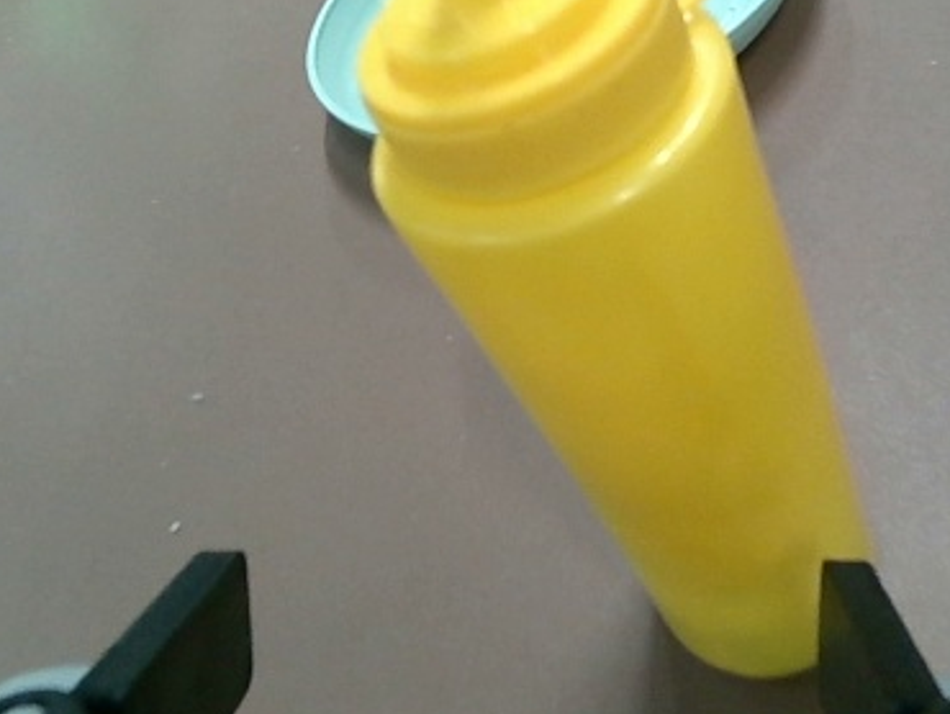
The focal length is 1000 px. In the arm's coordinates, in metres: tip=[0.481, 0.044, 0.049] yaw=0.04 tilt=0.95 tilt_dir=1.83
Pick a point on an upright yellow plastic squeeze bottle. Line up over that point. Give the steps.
Upright yellow plastic squeeze bottle: at (604, 296)
Where the gripper would land: (644, 705)
Error right in the image ≈ 0.031 m, after correcting for the viewing angle (in raw pixels, the point is left of the landing spot)
Error up in the image ≈ 0.001 m
Image right, in the arm's axes = (cos(yaw), sin(yaw)) = (cos(0.04), sin(0.04)) = (0.999, 0.040)
Image up, in the arm's axes = (-sin(yaw), cos(yaw)) = (-0.040, 0.999)
Move = error right × image right + error up × image up = 0.031 × (0.999, 0.040) + 0.001 × (-0.040, 0.999) = (0.031, 0.002) m
Goal = tip + move = (0.481, 0.044) + (0.031, 0.002) = (0.512, 0.046) m
Length of the move = √(0.031² + 0.002²) = 0.031 m
Lined up already (within 0.02 m)? 0.031 ≥ 0.02, so no
